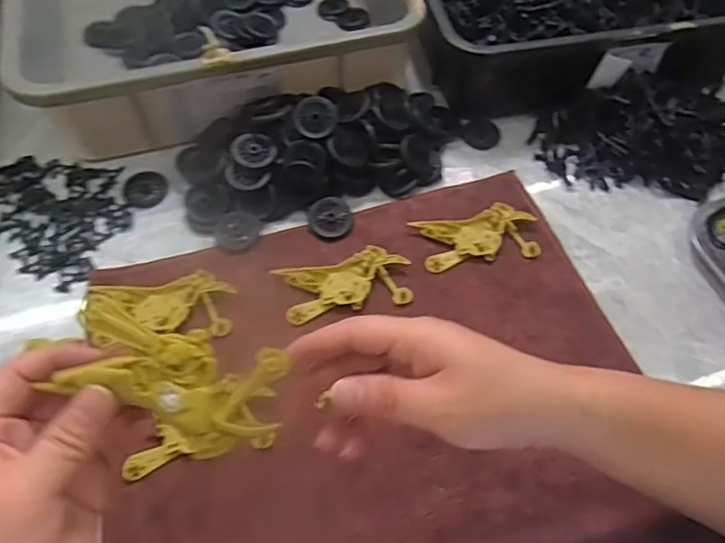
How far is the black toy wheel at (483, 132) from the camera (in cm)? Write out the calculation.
Edge pixels: (460, 135), (501, 135)
True span ≈ 4.1 cm
Span in pixels = 501 − 460 = 41 px
Focal length ≈ 600 px
Distance = focal length × true span / span in pixels = 600 × 4.1 / 41 = 60.0 cm
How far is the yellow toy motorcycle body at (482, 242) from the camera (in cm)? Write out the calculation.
Edge pixels: (421, 236), (535, 217)
True span ≈ 10.0 cm
Span in pixels = √((535 − 421)² + (236 − 217)²) = 116 px
Distance = focal length × true span / span in pixels = 600 × 10.0 / 116 = 51.7 cm
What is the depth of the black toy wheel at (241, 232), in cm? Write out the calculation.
Edge pixels: (213, 231), (262, 231)
True span ≈ 4.1 cm
Span in pixels = 262 − 213 = 49 px
Distance = focal length × true span / span in pixels = 600 × 4.1 / 49 = 50.2 cm
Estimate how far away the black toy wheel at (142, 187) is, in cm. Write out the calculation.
Edge pixels: (122, 189), (169, 189)
True span ≈ 4.2 cm
Span in pixels = 169 − 122 = 47 px
Distance = focal length × true span / span in pixels = 600 × 4.2 / 47 = 53.6 cm
